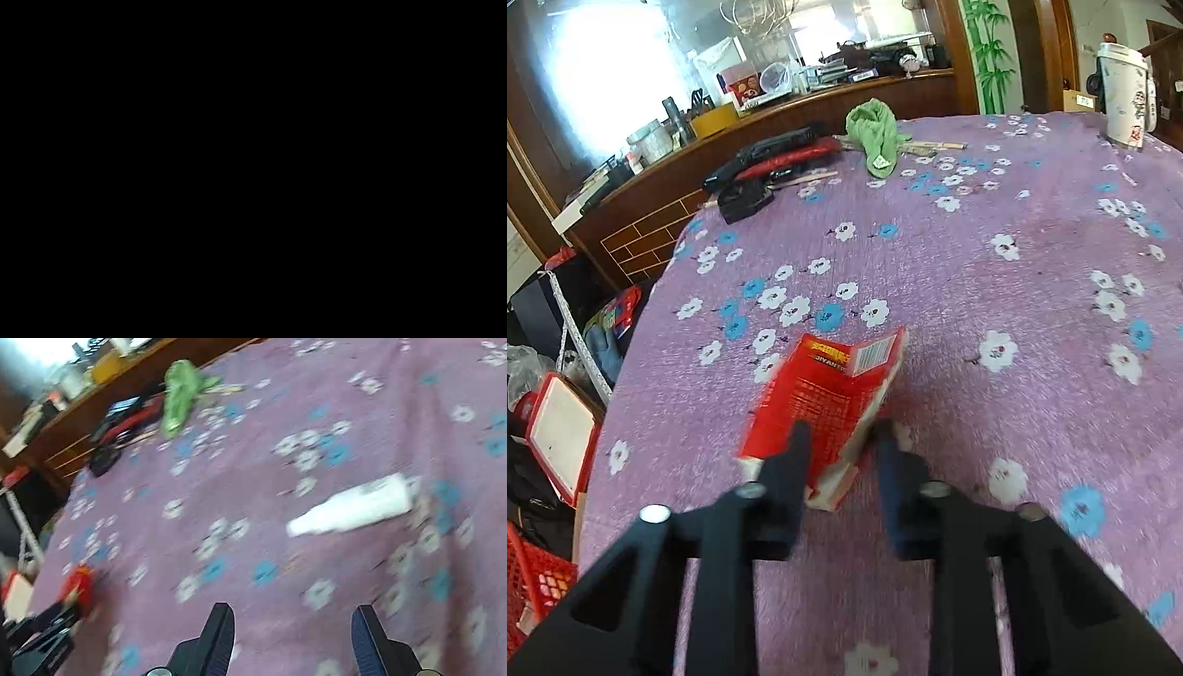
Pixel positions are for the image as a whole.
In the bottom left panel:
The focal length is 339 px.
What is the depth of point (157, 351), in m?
0.710
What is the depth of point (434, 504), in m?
0.238
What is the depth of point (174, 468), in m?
0.440
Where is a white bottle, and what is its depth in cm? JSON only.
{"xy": [353, 511], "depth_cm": 24.8}
